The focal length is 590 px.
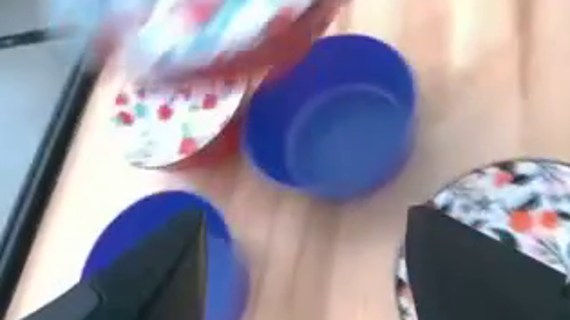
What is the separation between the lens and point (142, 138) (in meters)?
0.459

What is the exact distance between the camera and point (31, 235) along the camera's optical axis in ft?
1.628

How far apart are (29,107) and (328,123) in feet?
6.297

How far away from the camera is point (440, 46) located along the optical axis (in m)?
0.426

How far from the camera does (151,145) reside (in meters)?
0.461

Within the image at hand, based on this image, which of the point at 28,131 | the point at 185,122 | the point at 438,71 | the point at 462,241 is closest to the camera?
the point at 462,241

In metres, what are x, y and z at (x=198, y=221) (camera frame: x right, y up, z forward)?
(-0.015, -0.010, 0.099)

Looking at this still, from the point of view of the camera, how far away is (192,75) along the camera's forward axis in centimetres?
18.6

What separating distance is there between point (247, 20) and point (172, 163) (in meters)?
0.238

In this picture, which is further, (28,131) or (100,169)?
(28,131)

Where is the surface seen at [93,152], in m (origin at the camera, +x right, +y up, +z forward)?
(-0.174, 0.007, 0.523)

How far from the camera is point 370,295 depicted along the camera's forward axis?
0.358m

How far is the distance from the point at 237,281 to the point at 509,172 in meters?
0.172

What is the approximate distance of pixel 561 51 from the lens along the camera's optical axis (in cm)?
38.4

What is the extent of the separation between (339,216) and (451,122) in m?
0.097

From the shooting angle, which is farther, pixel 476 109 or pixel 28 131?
pixel 28 131

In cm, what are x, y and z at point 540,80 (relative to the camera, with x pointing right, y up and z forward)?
(16.3, 5.1, 38.1)

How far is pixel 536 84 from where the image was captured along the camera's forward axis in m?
0.381

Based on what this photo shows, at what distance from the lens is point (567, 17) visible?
0.395 meters

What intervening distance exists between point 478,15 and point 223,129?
0.201 metres

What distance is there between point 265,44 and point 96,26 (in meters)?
0.060

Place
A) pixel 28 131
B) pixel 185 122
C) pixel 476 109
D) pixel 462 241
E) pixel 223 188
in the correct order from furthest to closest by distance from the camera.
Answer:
pixel 28 131 > pixel 185 122 > pixel 223 188 > pixel 476 109 > pixel 462 241

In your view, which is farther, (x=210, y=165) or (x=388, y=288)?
(x=210, y=165)
